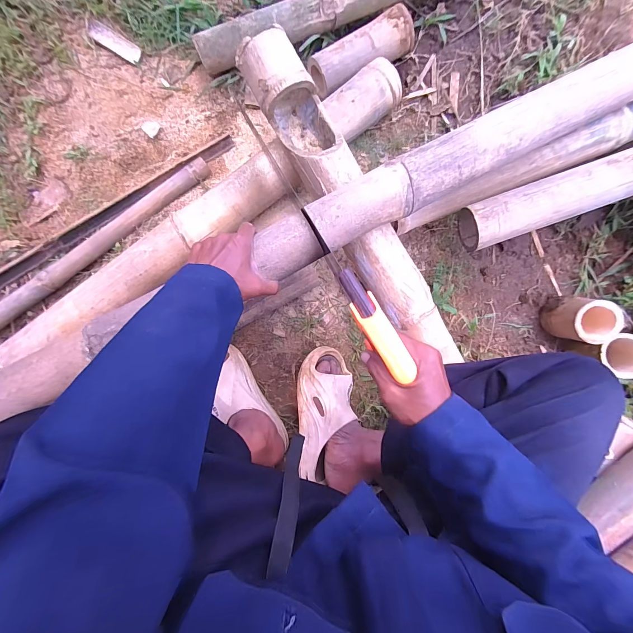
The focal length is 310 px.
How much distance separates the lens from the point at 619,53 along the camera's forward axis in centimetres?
42.8

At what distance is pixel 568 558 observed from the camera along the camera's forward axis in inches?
10.00

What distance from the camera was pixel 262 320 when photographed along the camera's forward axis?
626 millimetres

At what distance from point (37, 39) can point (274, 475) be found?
2.815 ft

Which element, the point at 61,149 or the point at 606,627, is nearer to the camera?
the point at 606,627

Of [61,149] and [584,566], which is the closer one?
[584,566]

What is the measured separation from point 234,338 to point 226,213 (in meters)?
0.241

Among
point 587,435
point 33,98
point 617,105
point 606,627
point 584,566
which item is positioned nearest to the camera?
point 606,627

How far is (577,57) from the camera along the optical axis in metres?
0.619

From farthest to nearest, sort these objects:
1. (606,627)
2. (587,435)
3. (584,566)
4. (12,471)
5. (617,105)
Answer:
(617,105) → (587,435) → (584,566) → (606,627) → (12,471)

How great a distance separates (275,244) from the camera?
41.6 centimetres

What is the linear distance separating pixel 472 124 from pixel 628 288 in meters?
0.504

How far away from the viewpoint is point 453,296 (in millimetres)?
644

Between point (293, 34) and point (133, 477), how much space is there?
723 mm

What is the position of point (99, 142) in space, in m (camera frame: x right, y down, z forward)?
(-0.413, -0.331, 0.592)

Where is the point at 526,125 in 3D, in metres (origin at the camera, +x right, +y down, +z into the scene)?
(0.285, -0.259, 0.423)

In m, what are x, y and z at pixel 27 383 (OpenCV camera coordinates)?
(-0.395, 0.092, 0.425)

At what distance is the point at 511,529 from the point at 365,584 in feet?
0.446

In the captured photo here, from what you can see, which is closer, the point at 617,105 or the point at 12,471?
the point at 12,471

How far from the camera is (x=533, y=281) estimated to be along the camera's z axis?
65.3cm

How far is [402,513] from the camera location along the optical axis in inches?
14.13

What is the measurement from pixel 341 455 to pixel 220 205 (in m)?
0.477

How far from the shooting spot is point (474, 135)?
41.8cm
